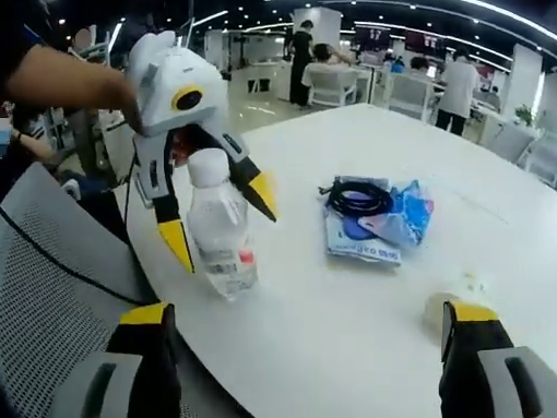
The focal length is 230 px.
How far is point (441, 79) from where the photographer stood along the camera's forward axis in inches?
70.81

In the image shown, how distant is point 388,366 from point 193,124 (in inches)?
12.59

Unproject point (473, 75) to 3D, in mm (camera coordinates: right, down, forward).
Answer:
(2061, -1486, 1509)

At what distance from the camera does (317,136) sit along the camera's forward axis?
66.0 cm

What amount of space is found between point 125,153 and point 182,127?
1.719 metres

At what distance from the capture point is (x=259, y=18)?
4737mm

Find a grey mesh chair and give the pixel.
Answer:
[42, 310]

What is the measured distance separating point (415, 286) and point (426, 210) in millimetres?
143

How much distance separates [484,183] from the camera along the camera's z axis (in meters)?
0.460

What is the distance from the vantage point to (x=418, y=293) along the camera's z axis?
0.817ft

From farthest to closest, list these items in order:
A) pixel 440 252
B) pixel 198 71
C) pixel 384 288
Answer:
pixel 440 252, pixel 384 288, pixel 198 71

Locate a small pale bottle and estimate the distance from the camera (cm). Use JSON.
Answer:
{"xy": [434, 312], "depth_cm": 20.3}

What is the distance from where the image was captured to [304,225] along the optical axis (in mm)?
364

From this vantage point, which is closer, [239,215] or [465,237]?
[239,215]

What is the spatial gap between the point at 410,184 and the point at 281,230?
0.236 metres

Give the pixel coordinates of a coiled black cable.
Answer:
(372, 204)

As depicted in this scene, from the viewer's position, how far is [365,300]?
25.3 cm

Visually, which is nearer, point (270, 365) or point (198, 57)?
point (198, 57)

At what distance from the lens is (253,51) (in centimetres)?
511.2

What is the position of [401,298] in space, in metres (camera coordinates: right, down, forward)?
(0.153, 0.116, 0.247)

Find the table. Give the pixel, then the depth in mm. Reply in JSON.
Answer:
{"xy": [315, 365], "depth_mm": 196}
